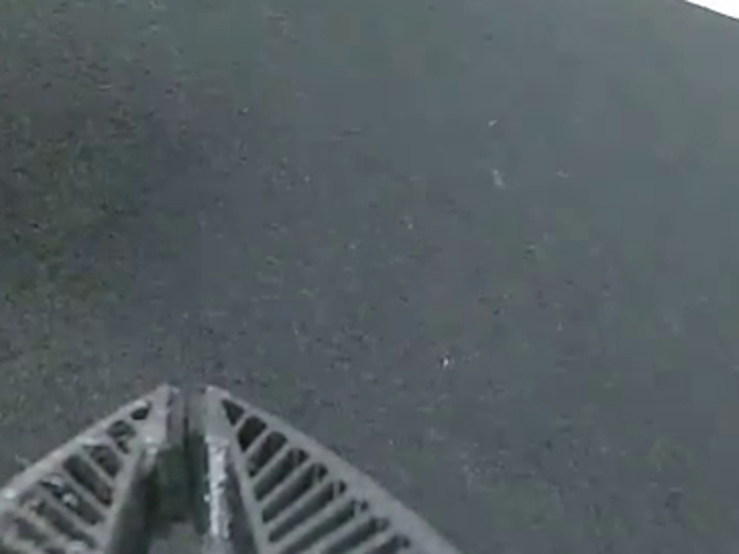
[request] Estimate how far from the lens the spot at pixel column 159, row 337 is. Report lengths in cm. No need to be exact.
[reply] 23cm
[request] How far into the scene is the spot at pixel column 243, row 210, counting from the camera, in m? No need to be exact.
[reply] 0.27m
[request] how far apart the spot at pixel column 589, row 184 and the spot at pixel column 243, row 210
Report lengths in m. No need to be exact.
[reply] 0.14m
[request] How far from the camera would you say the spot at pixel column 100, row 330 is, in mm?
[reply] 224mm
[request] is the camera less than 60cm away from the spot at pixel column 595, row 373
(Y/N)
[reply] Y
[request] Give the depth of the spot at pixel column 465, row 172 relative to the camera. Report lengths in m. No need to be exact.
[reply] 0.32m
